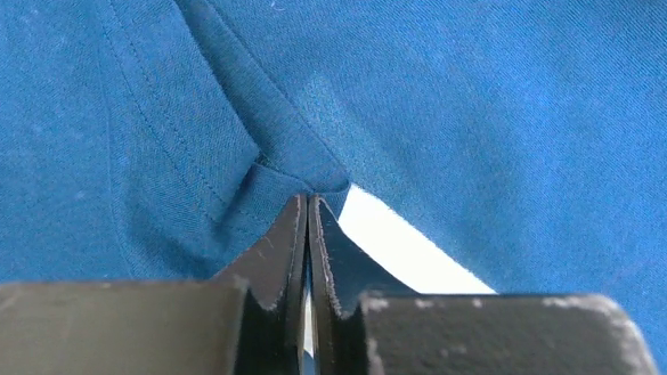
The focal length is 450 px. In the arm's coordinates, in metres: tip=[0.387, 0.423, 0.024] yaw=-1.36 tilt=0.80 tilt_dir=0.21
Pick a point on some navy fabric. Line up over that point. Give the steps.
Navy fabric: at (177, 53)
Going straight down, the gripper lands at: (307, 206)
Offset right in the image ≈ -0.041 m
Offset up in the image ≈ 0.051 m
Image right, in the arm's axes = (cos(yaw), sin(yaw)) = (cos(-1.36), sin(-1.36)) = (0.209, -0.978)
Image up, in the arm's axes = (-sin(yaw), cos(yaw)) = (0.978, 0.209)
Move = offset right × image right + offset up × image up = -0.041 × (0.209, -0.978) + 0.051 × (0.978, 0.209) = (0.041, 0.051) m
Target = tip + move = (0.387, 0.423) + (0.041, 0.051) = (0.428, 0.474) m
Distance to move = √(0.041² + 0.051²) = 0.065 m
Lined up before moving (within 0.02 m)? 0.065 ≥ 0.02, so no
